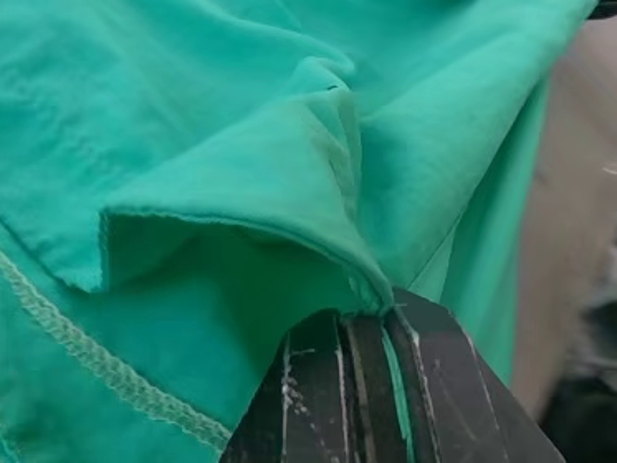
Between the spot at pixel <308, 351> and the spot at pixel <57, 144>, the more distant from the lens is the spot at pixel <57, 144>.
In camera coordinates, the spot at pixel <25, 210> has a depth of 12.9 cm.
The estimated depth of the spot at pixel <189, 65> from the camera is 18.6 cm.
The vector from the spot at pixel <308, 351> to the spot at pixel <88, 453> has a length of 4.7 cm.
The range from the camera to the spot at pixel <558, 177> is 31.1 cm.
